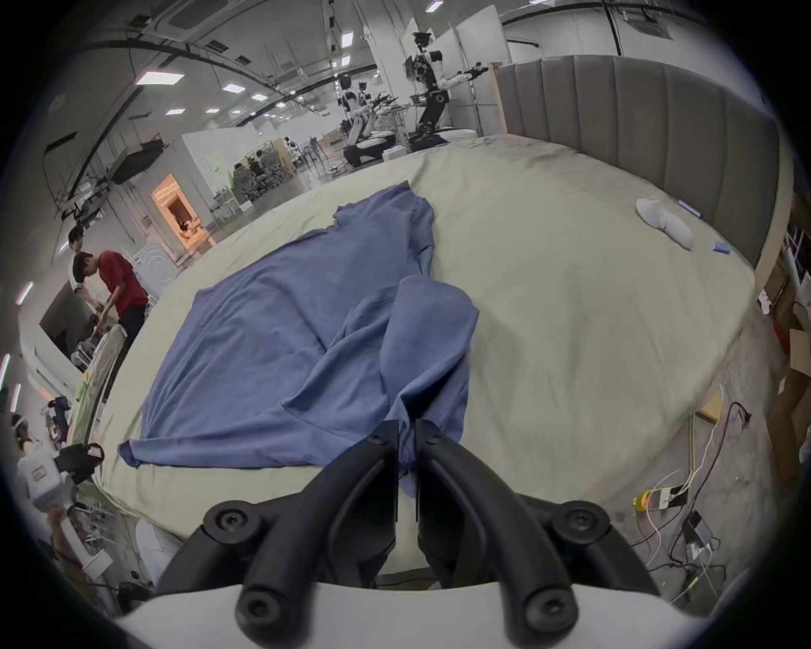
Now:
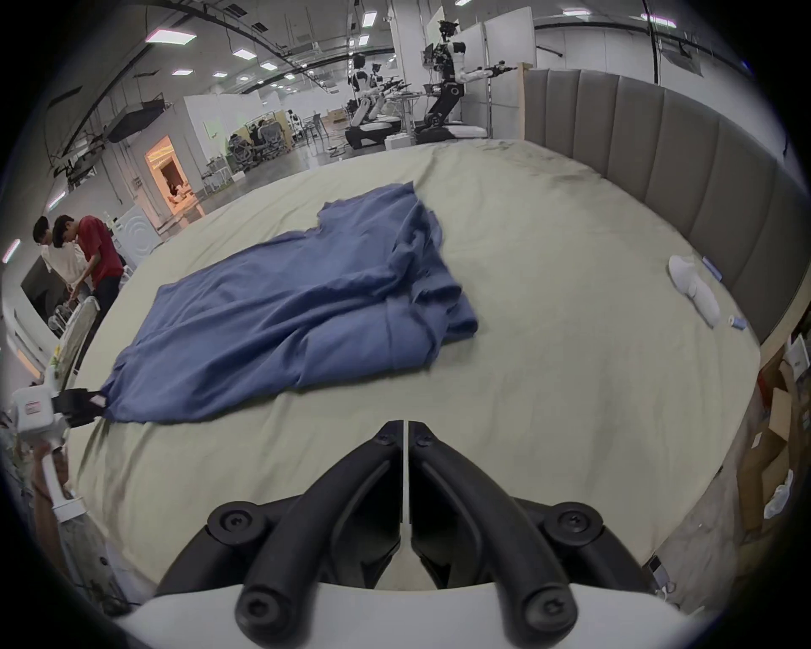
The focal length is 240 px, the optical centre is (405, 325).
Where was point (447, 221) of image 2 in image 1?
[437, 204]
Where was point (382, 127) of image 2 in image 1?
[377, 143]
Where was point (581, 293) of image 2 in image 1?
[549, 233]
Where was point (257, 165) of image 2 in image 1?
[262, 194]
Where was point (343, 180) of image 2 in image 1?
[350, 190]
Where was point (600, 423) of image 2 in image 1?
[574, 314]
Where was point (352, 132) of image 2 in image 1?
[350, 151]
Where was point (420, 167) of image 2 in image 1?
[414, 169]
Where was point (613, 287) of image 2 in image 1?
[579, 227]
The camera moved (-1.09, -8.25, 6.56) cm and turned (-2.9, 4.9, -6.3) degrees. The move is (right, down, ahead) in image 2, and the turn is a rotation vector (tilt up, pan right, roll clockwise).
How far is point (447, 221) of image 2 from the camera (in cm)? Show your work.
Match in image 1: (437, 204)
Lens distortion: too large to triangulate
Depth by eye ≈ 33.8 cm
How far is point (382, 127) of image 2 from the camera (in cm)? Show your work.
Match in image 1: (377, 143)
Lens distortion: too large to triangulate
Depth by eye ≈ 279.0 cm
